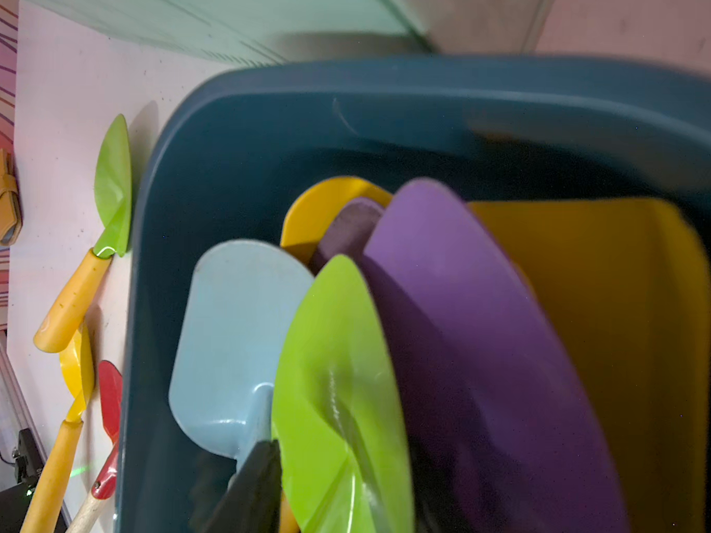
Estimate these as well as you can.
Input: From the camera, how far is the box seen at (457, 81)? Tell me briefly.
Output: I'd say 5.2 centimetres.
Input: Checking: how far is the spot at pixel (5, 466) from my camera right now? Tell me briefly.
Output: I'd estimate 45.0 centimetres.
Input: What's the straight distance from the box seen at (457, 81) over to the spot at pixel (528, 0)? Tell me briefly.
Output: Roughly 6.8 centimetres.
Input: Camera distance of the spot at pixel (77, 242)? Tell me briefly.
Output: It's roughly 33.5 centimetres from the lens.
